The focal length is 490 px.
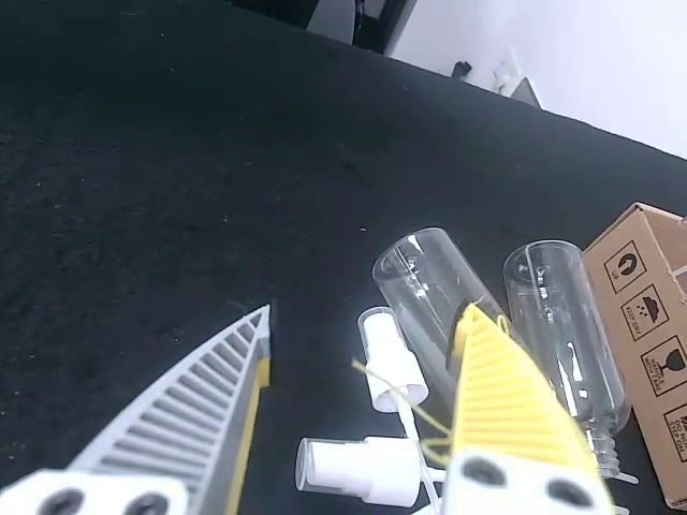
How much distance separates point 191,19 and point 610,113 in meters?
1.08

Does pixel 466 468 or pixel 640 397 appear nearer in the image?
pixel 466 468

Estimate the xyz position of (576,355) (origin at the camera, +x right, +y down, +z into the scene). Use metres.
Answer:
(0.107, 0.046, 0.214)

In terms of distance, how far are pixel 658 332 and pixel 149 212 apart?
0.813 feet

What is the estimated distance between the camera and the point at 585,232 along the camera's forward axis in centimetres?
33.1

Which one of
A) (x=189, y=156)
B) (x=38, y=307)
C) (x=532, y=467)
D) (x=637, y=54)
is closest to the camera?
(x=532, y=467)

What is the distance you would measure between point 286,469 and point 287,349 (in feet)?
0.16

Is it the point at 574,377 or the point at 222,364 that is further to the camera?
the point at 574,377

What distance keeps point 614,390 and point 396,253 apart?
10.5 cm

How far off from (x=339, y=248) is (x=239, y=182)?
6.3 centimetres

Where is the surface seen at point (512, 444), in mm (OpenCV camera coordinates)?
(32, 35, 87)

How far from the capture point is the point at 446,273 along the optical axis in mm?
211

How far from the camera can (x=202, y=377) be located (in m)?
0.09

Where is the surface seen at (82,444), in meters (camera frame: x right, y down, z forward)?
(-0.082, 0.064, 0.161)

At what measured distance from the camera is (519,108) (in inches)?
16.19

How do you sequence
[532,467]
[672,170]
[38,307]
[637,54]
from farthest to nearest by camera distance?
[637,54] → [672,170] → [38,307] → [532,467]

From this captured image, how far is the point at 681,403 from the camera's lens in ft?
0.70

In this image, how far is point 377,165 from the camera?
0.30 meters

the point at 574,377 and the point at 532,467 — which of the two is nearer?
the point at 532,467

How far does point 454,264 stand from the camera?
0.701ft

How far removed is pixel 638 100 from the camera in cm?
104.3

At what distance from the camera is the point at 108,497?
63mm

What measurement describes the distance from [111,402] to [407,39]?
1.80 metres
